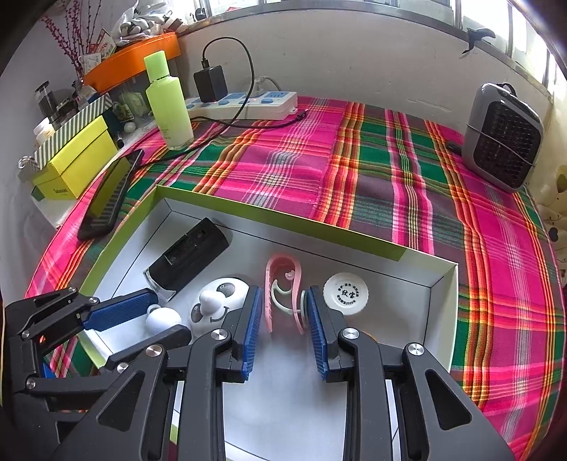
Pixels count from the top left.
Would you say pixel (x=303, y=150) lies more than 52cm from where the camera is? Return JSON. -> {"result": false}
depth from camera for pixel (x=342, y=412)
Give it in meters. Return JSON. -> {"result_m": 0.092}
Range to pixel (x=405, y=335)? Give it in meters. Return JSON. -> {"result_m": 0.112}
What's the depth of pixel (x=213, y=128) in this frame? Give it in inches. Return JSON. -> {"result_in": 11.9}
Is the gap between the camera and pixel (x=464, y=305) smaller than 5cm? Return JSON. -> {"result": false}
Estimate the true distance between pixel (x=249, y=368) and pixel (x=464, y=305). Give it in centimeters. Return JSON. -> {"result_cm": 15.6}
